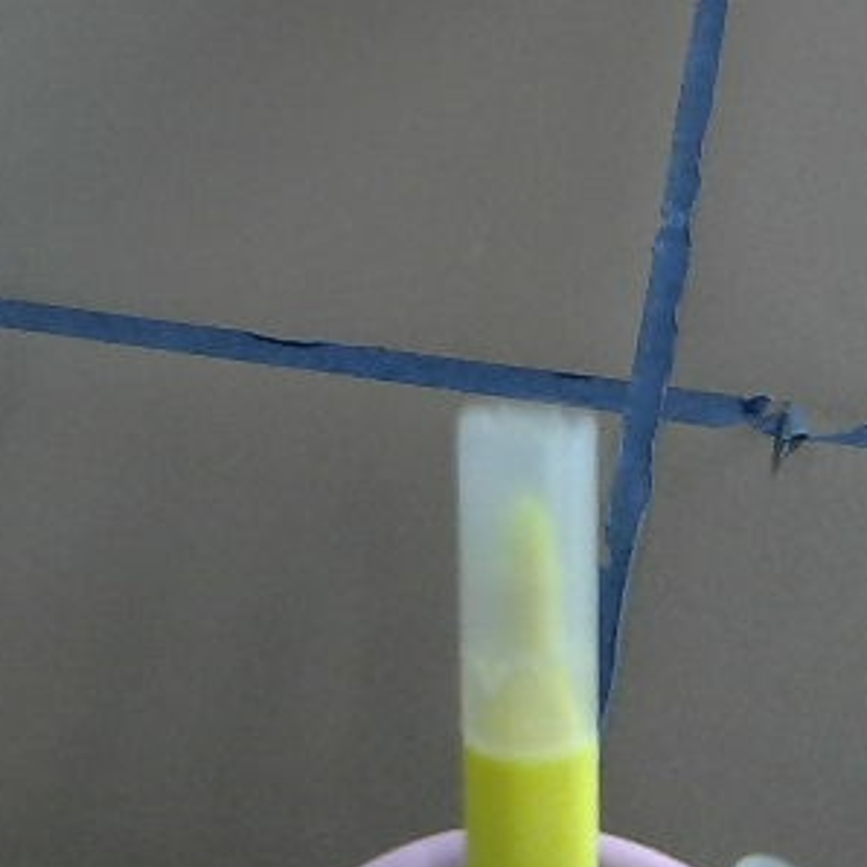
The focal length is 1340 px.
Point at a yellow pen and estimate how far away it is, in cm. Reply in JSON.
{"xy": [528, 458], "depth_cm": 17.4}
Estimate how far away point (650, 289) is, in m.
0.365
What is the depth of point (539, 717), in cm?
14.9
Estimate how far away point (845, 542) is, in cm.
30.8
